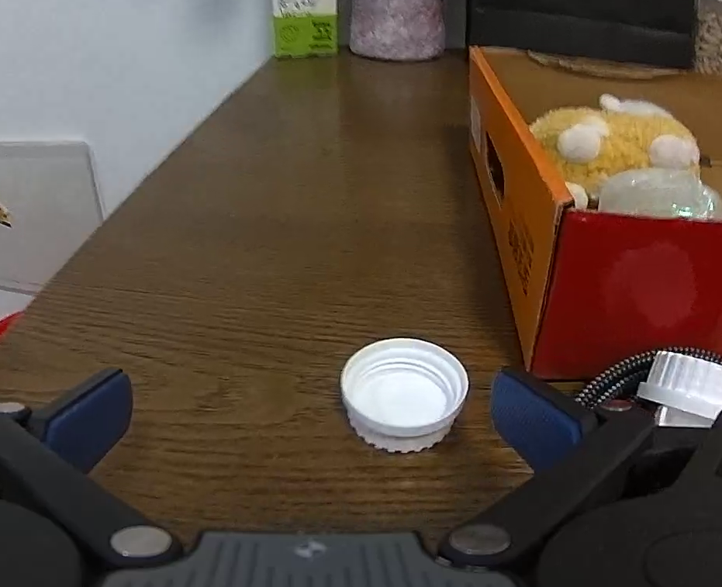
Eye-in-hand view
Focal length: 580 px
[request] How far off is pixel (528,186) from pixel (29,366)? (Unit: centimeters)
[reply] 21.1cm.
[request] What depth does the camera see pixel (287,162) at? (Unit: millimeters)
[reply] 374mm.
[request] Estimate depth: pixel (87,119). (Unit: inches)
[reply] 31.9in.
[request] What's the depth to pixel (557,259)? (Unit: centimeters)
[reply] 17.5cm.
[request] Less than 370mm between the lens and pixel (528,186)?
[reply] Yes.
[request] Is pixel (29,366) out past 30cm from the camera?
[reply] No.
